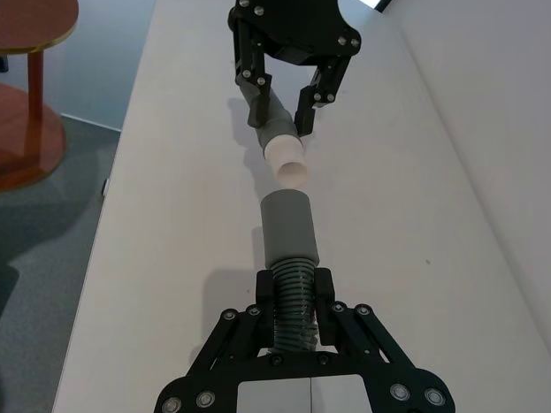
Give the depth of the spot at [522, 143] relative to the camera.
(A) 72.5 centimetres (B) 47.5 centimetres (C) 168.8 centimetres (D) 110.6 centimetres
B
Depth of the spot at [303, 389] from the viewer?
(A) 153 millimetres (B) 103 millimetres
B
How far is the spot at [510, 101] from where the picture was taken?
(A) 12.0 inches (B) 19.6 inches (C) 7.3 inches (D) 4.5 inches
B
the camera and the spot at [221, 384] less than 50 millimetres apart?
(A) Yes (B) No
B
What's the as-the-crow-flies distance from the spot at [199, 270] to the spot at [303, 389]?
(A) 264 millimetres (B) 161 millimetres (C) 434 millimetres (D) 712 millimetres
B
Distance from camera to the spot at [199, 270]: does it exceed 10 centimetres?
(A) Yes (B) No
A
